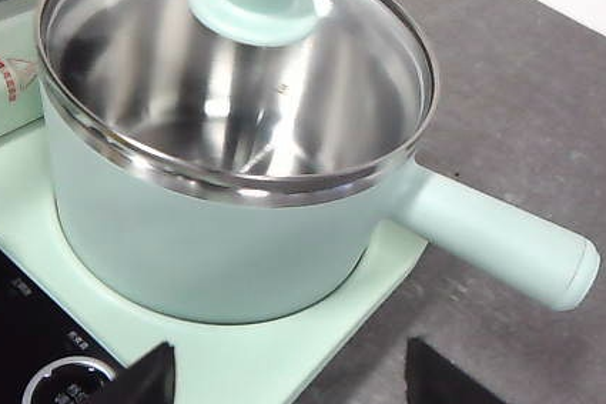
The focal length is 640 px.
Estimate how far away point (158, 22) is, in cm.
26.5
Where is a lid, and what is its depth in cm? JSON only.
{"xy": [158, 53], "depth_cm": 26.2}
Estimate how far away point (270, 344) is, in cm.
27.2
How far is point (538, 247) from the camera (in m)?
0.25
